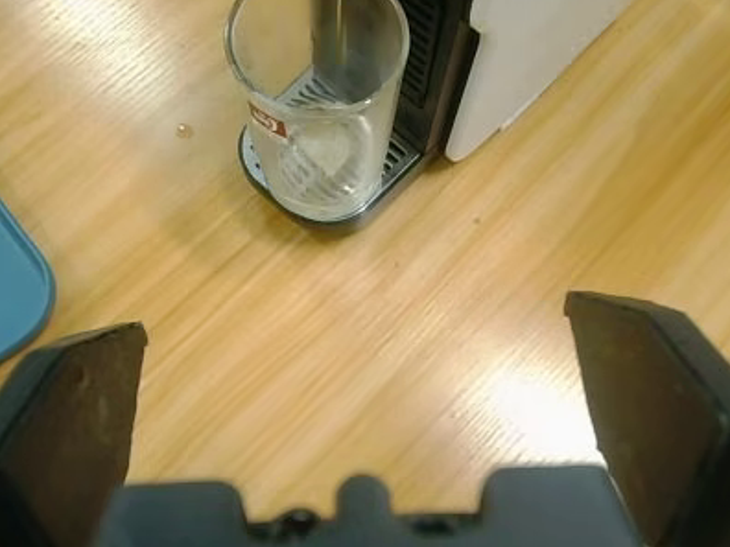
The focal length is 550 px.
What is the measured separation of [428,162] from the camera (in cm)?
33.7

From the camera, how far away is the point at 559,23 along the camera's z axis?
0.992 feet

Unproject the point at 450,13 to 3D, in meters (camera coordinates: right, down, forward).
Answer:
(0.034, -0.102, 0.240)

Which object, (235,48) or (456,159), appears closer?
(235,48)

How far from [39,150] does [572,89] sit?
0.32m

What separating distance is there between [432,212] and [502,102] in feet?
0.22

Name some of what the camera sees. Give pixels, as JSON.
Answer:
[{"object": "glass", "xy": [319, 98]}]

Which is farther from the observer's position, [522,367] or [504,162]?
[504,162]

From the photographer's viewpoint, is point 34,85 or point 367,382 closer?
point 367,382

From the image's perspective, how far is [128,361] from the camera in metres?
0.11

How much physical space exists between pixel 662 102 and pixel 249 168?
0.865 feet

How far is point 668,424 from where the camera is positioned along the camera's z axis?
0.273ft

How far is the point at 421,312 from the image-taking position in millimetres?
303

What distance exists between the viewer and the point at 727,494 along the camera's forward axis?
0.242 ft

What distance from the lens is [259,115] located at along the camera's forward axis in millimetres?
226

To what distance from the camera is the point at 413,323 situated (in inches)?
11.83

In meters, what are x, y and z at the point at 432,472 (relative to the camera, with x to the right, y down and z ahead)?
(0.035, 0.101, 0.268)

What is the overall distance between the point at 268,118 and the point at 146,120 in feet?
0.49
